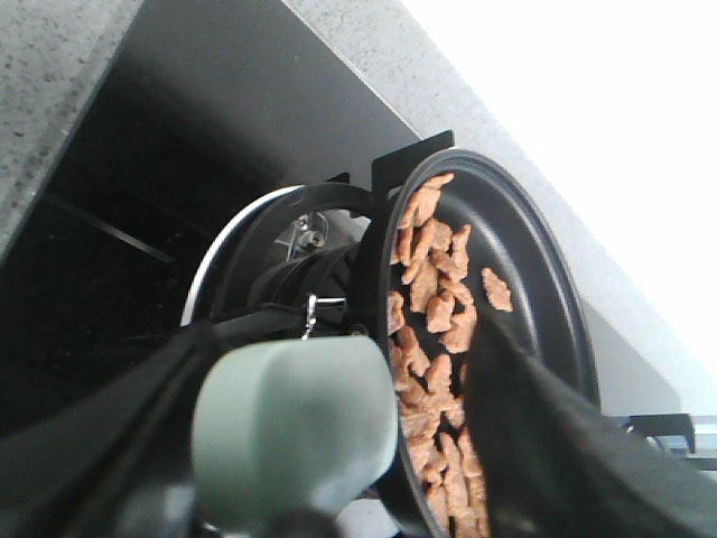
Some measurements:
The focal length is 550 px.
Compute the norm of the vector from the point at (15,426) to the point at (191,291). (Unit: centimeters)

~6.6 centimeters

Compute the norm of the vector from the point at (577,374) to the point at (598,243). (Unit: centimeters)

~38.5 centimeters

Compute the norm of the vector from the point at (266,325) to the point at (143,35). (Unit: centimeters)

~14.4 centimeters

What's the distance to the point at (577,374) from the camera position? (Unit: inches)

~10.8 inches

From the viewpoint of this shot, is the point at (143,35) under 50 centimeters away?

yes

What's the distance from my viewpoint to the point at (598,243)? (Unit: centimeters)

~62.0 centimeters

